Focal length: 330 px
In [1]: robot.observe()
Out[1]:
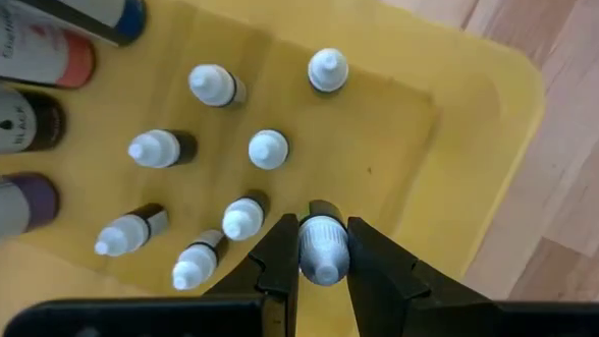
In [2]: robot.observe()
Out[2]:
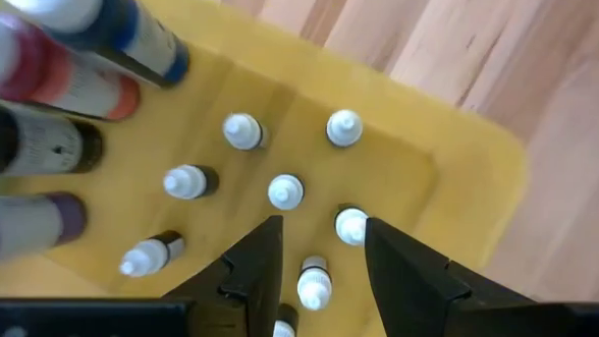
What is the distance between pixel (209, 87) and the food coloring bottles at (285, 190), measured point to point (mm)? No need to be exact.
90mm
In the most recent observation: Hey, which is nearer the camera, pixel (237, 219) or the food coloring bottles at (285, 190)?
the food coloring bottles at (285, 190)
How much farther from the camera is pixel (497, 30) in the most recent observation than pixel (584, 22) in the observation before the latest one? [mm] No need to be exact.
28mm
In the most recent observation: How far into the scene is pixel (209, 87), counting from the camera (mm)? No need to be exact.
205mm
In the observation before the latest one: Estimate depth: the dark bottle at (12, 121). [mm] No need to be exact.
152mm
